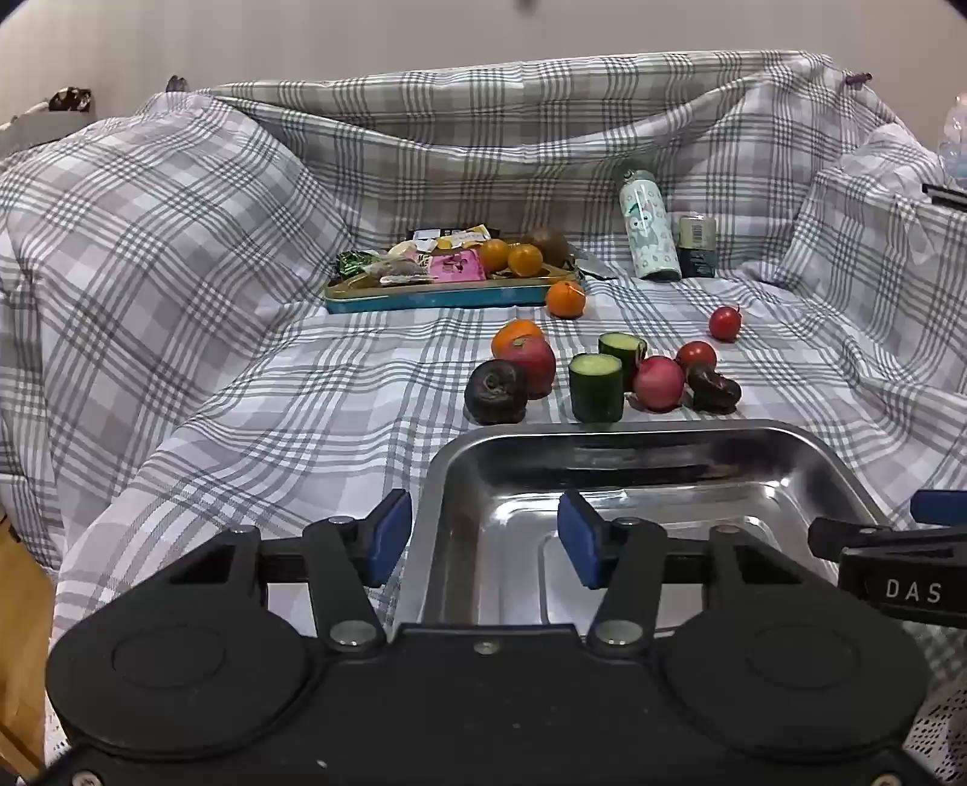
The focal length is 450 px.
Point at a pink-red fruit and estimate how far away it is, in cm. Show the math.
Location: (657, 381)
Edges: (651, 412), (667, 357)
Apparent size = √((667 − 651)² + (412 − 357)²) = 57 px
Physical size ≈ 4.0 cm
Depth = focal length × physical size ÷ apparent size = 450 × 4.0 ÷ 57 = 31.6 cm
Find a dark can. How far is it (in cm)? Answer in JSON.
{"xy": [698, 248], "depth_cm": 57.2}
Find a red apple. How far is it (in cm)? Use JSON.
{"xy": [533, 363], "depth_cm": 31.4}
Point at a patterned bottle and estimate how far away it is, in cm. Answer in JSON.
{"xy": [648, 227], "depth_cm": 56.8}
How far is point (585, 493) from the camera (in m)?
0.26
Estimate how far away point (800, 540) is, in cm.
21.1
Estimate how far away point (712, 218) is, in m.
0.56
